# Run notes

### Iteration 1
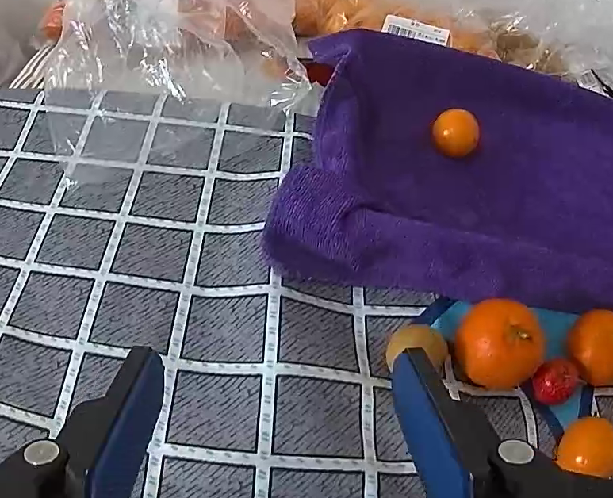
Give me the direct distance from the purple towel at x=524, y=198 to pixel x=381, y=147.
~10.1 cm

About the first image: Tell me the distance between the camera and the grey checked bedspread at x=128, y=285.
~22.1 cm

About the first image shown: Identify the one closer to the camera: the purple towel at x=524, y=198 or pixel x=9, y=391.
pixel x=9, y=391


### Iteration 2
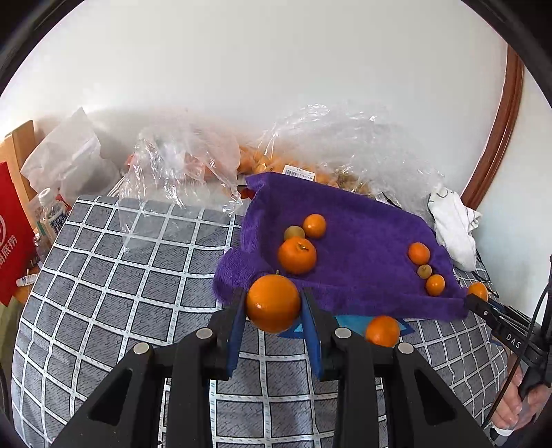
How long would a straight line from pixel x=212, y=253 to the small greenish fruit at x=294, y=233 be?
~9.9 cm

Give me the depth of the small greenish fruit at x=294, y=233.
~25.3 cm

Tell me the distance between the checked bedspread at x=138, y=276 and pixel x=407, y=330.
~32.2 cm

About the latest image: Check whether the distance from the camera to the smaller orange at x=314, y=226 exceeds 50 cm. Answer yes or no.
no

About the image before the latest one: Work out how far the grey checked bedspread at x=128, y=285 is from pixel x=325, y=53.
~21.6 cm

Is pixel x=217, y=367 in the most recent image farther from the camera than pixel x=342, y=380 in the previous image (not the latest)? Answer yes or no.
no

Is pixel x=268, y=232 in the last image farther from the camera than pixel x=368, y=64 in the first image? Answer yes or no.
no

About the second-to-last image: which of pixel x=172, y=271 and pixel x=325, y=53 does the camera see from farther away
pixel x=325, y=53

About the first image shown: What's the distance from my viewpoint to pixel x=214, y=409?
~19.0 cm

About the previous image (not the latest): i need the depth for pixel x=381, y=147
~30.4 cm

